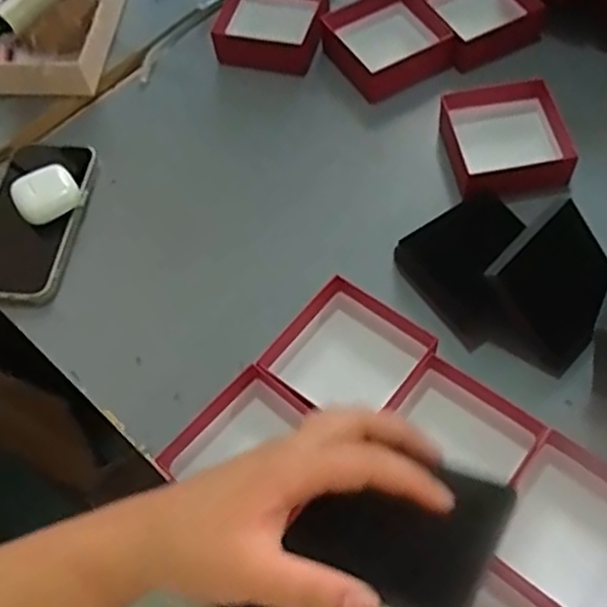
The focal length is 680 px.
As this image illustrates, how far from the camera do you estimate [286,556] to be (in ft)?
0.926

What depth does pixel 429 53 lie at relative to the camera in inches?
23.41

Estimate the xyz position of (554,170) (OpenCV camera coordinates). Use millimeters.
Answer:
(196, -104, 517)

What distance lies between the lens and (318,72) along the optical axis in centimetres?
63.3

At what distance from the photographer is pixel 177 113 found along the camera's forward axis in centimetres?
63.5

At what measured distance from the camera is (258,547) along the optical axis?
0.931ft

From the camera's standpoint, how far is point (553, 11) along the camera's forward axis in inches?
23.91

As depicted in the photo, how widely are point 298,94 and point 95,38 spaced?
190mm

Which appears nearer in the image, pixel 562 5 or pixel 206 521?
pixel 206 521

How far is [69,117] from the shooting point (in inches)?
25.52

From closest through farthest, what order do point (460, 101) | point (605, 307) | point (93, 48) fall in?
1. point (605, 307)
2. point (460, 101)
3. point (93, 48)

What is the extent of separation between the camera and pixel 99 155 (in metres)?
0.603

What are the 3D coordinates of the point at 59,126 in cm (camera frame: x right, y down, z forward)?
(-22.3, -16.3, 64.0)

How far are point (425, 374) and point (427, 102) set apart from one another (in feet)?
0.922

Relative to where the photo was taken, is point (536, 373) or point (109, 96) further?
point (109, 96)

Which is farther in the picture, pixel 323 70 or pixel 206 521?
pixel 323 70

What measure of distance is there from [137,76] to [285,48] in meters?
0.145

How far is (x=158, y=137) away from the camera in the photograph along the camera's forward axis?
624mm

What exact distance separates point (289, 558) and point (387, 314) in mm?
240

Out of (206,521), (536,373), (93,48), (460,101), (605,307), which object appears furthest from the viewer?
(93,48)

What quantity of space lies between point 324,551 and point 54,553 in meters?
0.130

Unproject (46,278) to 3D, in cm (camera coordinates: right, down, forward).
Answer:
(-19.7, -1.9, 53.6)

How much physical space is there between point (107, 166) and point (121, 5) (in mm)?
203
